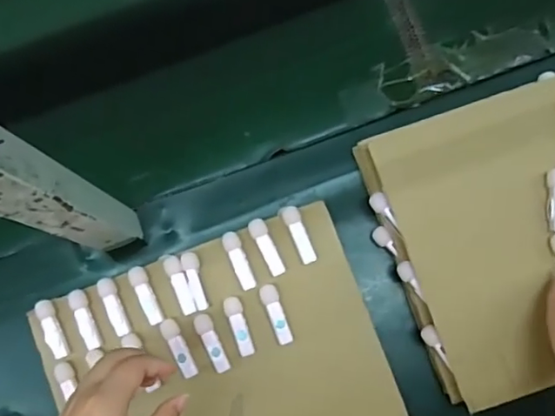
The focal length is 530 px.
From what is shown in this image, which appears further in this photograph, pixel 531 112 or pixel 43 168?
pixel 531 112

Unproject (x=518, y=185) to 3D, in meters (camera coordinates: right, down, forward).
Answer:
(0.252, -0.021, 0.564)

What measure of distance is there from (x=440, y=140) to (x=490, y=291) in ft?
0.550

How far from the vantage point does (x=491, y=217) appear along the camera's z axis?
56.2cm

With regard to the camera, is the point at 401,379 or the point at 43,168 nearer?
the point at 43,168

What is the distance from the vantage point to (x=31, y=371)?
613mm

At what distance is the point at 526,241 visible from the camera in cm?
55.4

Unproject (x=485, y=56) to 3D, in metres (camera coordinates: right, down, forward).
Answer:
(0.246, -0.176, 0.647)

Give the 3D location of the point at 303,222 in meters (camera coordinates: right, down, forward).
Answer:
(0.027, 0.017, 0.572)

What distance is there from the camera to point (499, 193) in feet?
1.850

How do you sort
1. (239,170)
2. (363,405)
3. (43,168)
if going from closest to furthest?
1. (43,168)
2. (363,405)
3. (239,170)

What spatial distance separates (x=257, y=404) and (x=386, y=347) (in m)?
0.159

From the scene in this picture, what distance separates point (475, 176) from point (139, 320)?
1.285 ft

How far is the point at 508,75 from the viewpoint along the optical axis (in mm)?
623

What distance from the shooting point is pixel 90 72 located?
0.686 meters

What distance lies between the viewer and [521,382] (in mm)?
526

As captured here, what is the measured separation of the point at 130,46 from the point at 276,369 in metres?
0.440

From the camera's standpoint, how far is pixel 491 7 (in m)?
0.661

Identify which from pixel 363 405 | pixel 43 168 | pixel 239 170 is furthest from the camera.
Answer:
pixel 239 170

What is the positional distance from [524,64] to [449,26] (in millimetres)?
98

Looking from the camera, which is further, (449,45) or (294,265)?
(449,45)

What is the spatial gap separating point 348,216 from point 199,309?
198 millimetres

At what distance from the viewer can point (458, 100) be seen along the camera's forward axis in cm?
62.6
